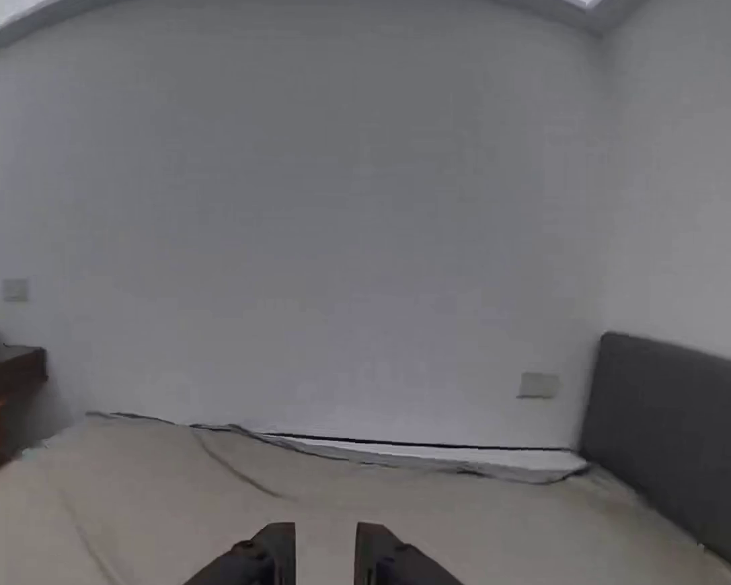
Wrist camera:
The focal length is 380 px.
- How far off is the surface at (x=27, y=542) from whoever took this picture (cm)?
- 44.0 cm
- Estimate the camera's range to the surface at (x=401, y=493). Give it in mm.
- 957 mm
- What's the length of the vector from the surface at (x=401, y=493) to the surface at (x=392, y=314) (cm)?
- 60.4 cm
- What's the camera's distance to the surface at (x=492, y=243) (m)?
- 1.347 m
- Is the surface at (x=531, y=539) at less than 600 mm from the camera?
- no
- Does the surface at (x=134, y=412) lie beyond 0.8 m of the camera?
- yes
